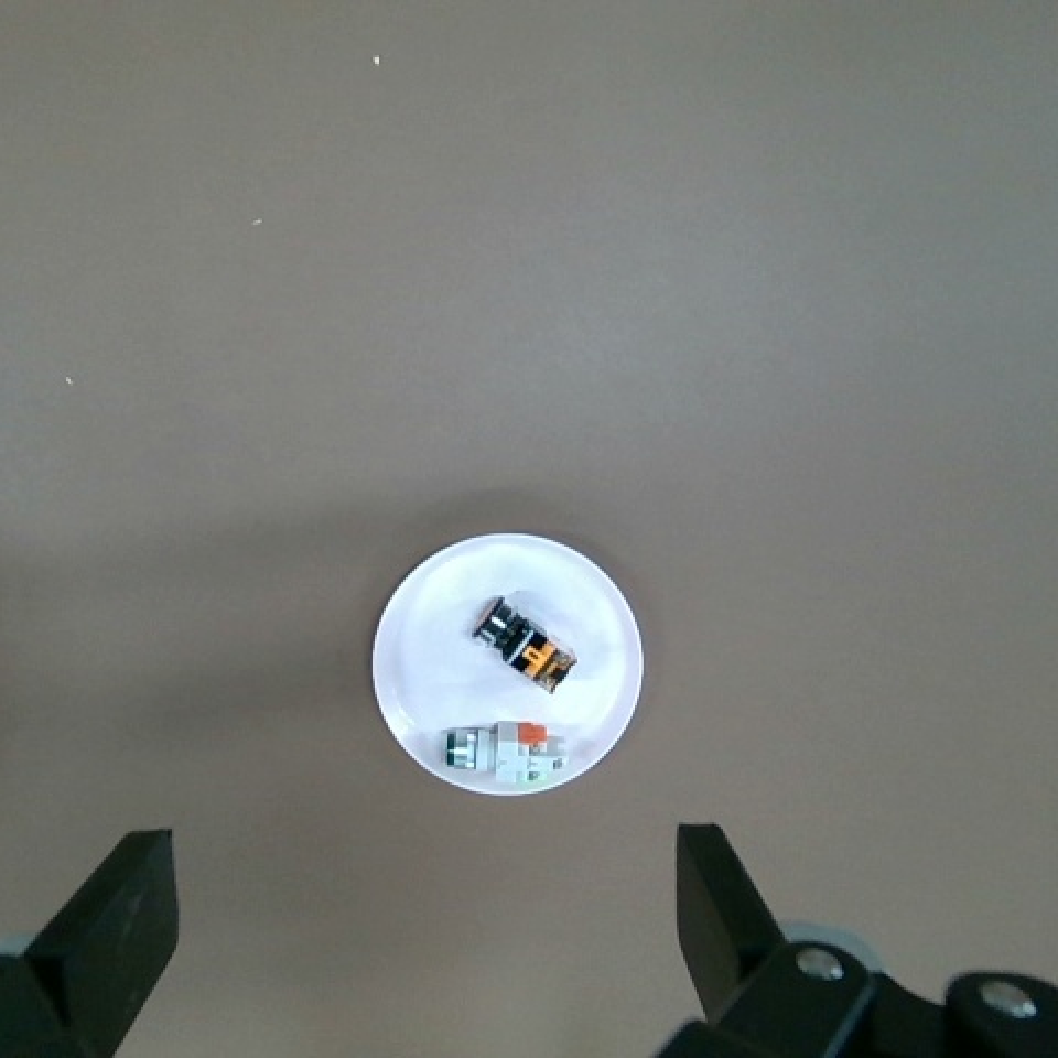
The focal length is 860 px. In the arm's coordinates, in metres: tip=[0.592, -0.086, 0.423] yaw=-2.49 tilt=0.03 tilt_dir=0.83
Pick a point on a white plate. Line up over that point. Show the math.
White plate: at (439, 682)
Spot straight below the gripper: (479, 544)
Offset right in the picture ≈ -0.030 m
Offset up in the picture ≈ -0.099 m
Picture right, in the arm's axes = (cos(yaw), sin(yaw)) = (cos(-2.49), sin(-2.49)) = (-0.795, -0.606)
Picture up, in the arm's axes = (-sin(yaw), cos(yaw)) = (0.606, -0.795)
Move = offset right × picture right + offset up × picture up = -0.030 × (-0.795, -0.606) + (-0.099) × (0.606, -0.795) = (-0.036, 0.097) m
Goal = tip + move = (0.592, -0.086) + (-0.036, 0.097) = (0.556, 0.011) m
Length of the move = √((-0.036)² + 0.097²) = 0.103 m
Already lined up (within 0.02 m)? 0.103 ≥ 0.02, so no
